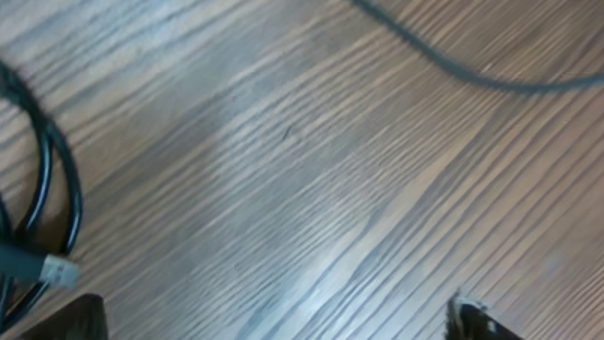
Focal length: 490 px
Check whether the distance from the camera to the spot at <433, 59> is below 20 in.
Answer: Yes
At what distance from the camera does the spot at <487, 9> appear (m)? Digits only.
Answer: 0.248
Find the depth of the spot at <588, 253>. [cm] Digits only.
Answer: 29.2
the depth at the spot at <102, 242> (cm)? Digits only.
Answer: 20.7
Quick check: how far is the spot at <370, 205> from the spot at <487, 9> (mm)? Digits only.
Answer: 116
